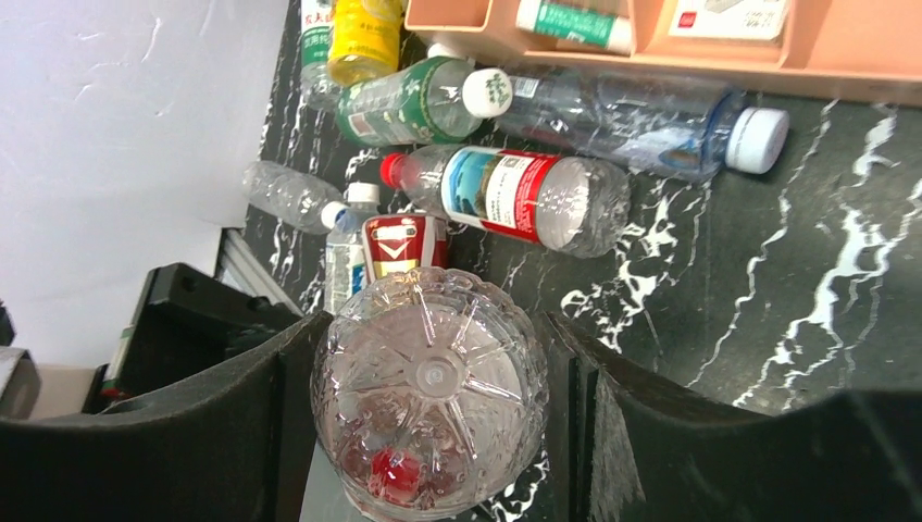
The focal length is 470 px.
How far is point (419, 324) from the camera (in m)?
0.136
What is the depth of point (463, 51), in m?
0.356
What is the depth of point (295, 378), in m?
0.107
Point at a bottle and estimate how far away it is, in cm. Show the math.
Pixel: (543, 198)
Endpoints: (493, 230), (515, 151)
Apparent span = √((515 - 493)² + (230 - 151)²) = 82 px
True span ≈ 5.7 cm
Depth = focal length × true span / apparent span = 470 × 5.7 / 82 = 32.7 cm
